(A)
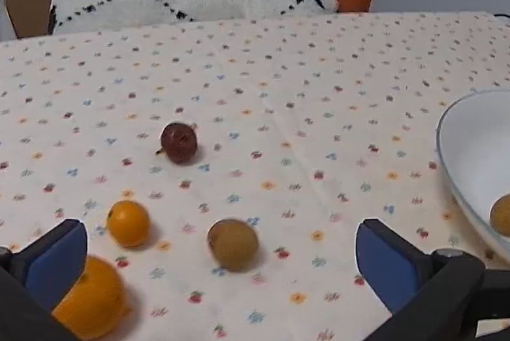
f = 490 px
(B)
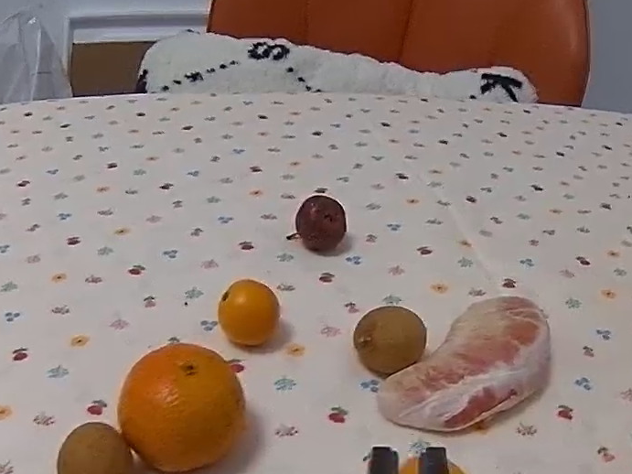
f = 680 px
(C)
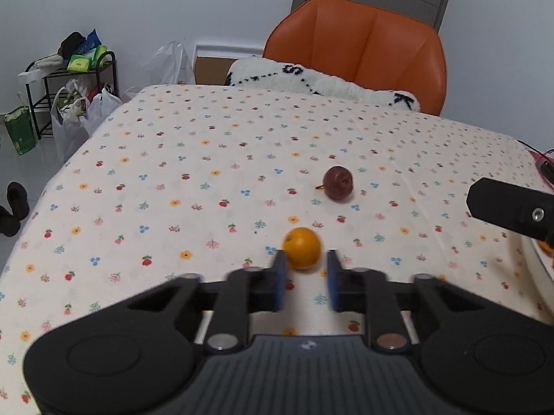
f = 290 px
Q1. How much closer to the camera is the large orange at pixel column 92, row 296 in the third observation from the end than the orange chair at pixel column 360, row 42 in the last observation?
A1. 49.0 centimetres

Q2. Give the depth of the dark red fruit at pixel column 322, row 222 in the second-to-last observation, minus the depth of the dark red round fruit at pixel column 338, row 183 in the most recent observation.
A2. 9.3 centimetres

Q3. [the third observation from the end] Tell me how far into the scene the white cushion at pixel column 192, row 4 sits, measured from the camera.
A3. Approximately 74.4 centimetres

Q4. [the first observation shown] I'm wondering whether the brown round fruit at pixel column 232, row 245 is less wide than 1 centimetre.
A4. No

